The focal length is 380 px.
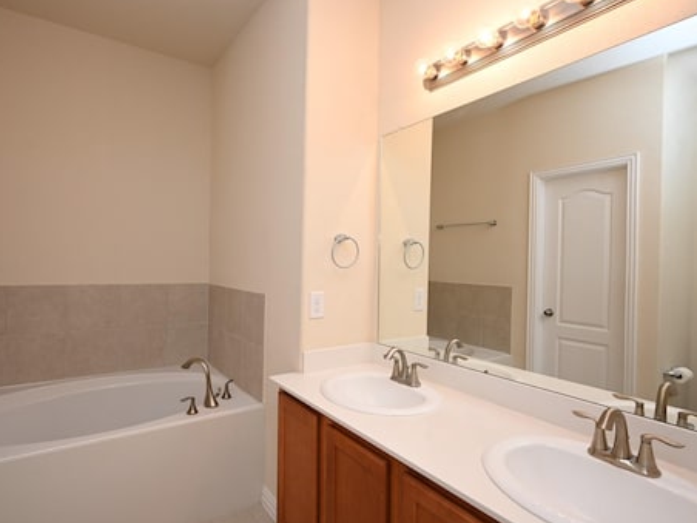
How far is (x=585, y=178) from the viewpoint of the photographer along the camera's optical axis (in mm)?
1291

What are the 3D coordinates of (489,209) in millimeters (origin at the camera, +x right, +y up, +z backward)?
(576, 215, -1605)

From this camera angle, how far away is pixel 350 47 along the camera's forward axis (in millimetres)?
1948

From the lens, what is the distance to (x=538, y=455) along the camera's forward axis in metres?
1.09

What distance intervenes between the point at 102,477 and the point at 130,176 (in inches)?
73.8

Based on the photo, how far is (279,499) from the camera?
5.55 ft

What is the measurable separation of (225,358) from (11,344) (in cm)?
127

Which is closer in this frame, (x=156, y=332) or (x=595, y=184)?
(x=595, y=184)

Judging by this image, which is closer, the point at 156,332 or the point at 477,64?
the point at 477,64

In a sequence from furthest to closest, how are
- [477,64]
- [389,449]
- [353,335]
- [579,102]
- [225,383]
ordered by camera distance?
[225,383] → [353,335] → [477,64] → [579,102] → [389,449]

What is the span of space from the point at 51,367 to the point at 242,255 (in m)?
1.42

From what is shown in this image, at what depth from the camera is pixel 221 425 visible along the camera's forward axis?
6.52 feet

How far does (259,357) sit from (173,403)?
2.89 ft

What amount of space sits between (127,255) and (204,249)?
20.7 inches

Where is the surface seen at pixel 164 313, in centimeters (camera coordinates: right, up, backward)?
(-136, -39, -278)

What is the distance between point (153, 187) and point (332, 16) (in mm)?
1702

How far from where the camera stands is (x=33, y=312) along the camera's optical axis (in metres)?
2.33

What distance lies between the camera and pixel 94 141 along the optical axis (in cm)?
252

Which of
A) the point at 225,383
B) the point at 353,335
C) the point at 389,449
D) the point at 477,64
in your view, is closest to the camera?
the point at 389,449

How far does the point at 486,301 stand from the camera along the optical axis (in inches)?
63.3

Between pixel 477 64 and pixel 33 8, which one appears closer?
pixel 477 64

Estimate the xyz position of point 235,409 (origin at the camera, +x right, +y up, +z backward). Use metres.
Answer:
(-0.62, -0.80, -2.06)

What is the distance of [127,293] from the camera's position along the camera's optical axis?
8.68 feet
